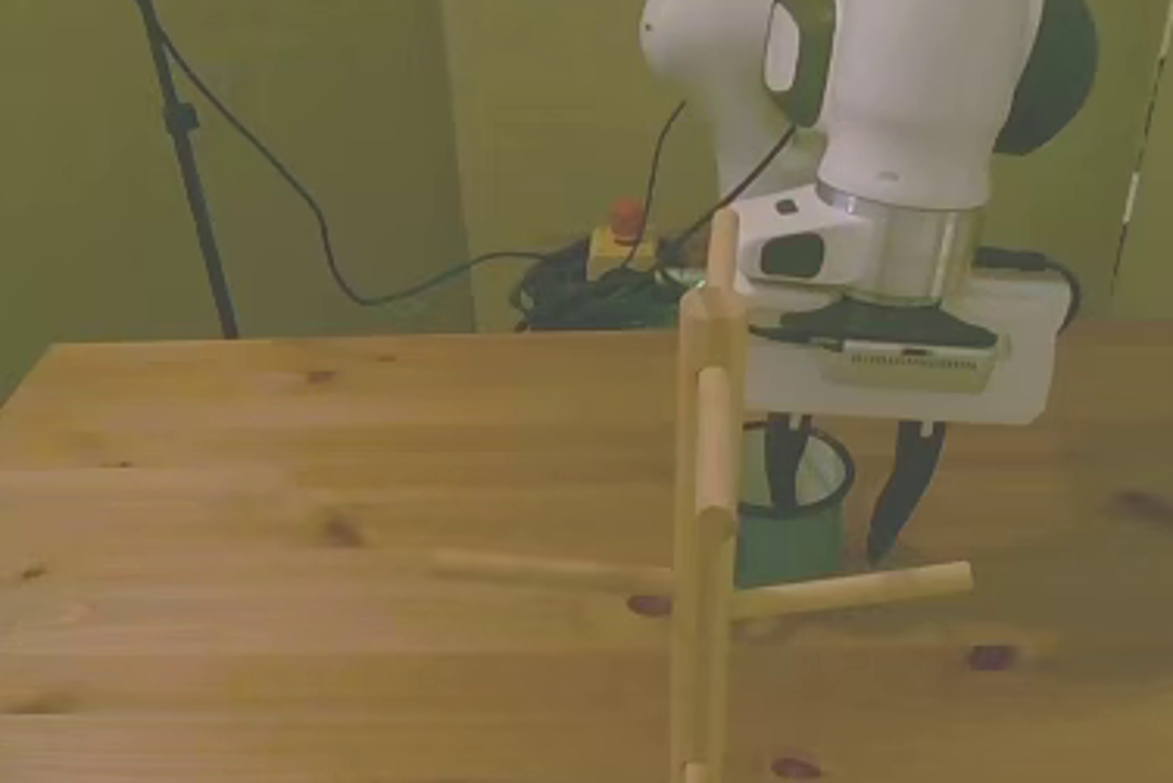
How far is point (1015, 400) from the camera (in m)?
0.660
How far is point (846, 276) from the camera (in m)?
0.604
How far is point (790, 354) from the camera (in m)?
0.644
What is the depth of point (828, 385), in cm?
65.3
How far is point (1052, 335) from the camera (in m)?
0.645
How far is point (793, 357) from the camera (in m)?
0.645
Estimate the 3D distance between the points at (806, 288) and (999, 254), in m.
0.108
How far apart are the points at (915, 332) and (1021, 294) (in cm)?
5.7
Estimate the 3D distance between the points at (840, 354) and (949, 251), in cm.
8.0
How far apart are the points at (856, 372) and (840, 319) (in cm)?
3.1
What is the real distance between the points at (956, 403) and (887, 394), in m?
0.038
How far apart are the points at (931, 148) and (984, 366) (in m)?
0.134
